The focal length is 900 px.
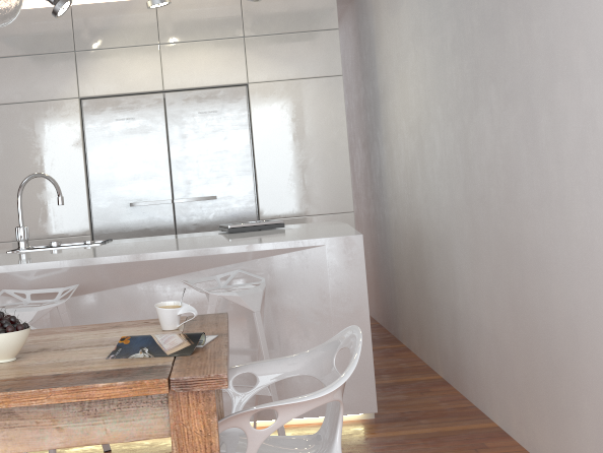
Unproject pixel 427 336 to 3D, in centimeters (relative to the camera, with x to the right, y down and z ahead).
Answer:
(73, 64, 532)

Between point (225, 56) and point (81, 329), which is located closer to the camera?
point (81, 329)

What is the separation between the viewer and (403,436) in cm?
396

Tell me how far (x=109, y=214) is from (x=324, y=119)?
5.16ft

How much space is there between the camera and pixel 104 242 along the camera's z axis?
464cm

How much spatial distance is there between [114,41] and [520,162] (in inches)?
133

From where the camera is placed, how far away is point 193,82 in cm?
594

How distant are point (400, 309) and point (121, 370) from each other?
4224 mm

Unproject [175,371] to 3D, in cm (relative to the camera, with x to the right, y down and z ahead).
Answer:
(-28, 32, 198)

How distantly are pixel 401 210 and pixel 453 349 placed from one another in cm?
128

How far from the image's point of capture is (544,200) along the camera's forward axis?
3189mm

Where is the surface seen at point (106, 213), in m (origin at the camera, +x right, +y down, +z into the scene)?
(-1.30, -0.08, 5.94)

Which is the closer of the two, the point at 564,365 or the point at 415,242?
the point at 564,365

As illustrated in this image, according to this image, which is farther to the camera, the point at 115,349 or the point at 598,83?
the point at 598,83

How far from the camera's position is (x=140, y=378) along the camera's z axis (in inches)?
75.9

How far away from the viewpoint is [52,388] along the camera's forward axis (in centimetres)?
189

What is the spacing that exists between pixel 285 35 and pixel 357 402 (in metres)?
2.78

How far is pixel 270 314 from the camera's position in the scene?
414cm

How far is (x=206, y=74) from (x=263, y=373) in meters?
3.57

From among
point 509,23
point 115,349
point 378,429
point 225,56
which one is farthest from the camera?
point 225,56

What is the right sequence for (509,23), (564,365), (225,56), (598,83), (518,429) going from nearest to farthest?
(598,83), (564,365), (509,23), (518,429), (225,56)

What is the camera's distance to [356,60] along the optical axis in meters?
7.01

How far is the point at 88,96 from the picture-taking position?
5.90 metres
